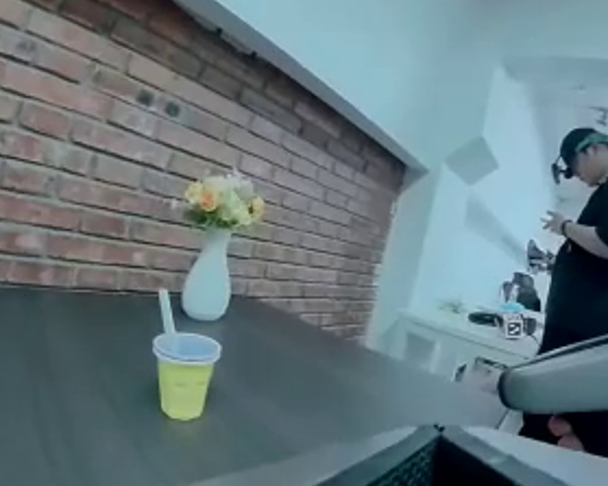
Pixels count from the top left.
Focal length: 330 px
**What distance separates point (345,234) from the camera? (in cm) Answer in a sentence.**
The distance between the lens and point (345,234) is 135.8 cm.

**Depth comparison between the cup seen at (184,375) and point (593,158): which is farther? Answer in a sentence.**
Of the cup seen at (184,375) and point (593,158), the more remote from the camera is point (593,158).

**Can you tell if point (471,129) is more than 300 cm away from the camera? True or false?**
false

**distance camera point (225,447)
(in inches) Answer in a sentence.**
The distance from the camera to point (225,447) is 13.0 in.

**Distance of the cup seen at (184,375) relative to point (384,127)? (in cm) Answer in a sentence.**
The distance from point (384,127) to the cup seen at (184,375) is 109.4 cm.

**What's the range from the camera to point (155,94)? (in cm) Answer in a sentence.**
The camera is separated from point (155,94) by 80.3 cm.

